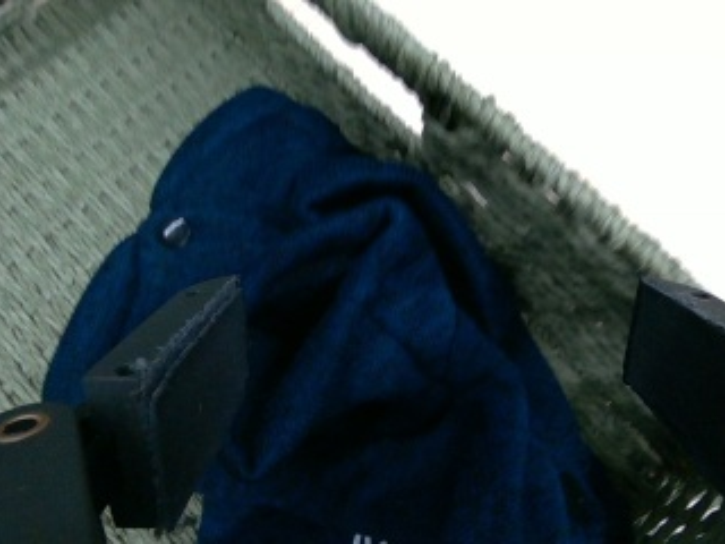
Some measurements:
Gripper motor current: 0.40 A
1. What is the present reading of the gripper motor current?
0.40 A
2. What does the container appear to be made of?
The container appears to be made of a woven, cord-like material.
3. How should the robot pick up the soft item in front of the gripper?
Pinch a raised fold and lift gently.
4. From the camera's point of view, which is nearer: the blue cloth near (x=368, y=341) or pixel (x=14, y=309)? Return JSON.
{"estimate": "blue cloth near (x=368, y=341)"}
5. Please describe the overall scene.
A crumpled dark blue piece of fabric lies inside a pale greenish-grey woven basket. Black gripper fingers are visible on the left and right sides of the view, and the area beyond the basket's rim is bright white.
